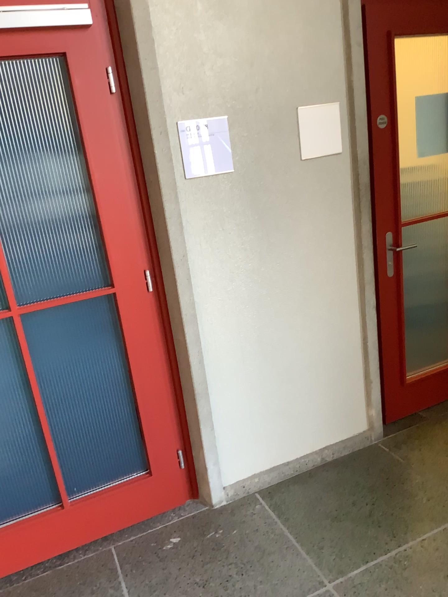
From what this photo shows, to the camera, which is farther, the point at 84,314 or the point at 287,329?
the point at 287,329

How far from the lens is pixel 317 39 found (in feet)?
6.82

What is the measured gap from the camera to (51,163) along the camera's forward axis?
1.85 metres

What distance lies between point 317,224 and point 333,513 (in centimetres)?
128

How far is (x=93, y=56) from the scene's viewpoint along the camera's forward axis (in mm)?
1812

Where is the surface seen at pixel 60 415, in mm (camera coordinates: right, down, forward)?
(-664, 504, 2029)

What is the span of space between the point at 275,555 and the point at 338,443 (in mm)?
749

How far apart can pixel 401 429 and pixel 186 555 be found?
135 cm

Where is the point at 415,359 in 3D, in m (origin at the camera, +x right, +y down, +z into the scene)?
(1.08, 0.38, 2.80)

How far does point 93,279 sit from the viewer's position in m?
1.99

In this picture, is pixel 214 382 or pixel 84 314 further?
pixel 214 382

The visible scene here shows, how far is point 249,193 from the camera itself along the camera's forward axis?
6.90ft

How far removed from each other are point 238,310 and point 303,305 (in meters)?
0.34

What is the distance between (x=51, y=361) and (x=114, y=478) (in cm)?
63

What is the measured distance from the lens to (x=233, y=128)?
2.02 m

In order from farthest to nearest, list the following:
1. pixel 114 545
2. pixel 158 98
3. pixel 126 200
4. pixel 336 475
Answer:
pixel 336 475, pixel 114 545, pixel 126 200, pixel 158 98

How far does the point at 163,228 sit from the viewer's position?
1.99 meters

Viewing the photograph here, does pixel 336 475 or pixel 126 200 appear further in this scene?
pixel 336 475

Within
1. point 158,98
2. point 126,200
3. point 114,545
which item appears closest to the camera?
point 158,98

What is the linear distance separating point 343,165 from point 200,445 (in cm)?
143

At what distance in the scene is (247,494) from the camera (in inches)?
92.9

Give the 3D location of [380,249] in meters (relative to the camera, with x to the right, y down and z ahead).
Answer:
(0.79, -0.21, 2.48)

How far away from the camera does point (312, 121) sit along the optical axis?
2.15 metres
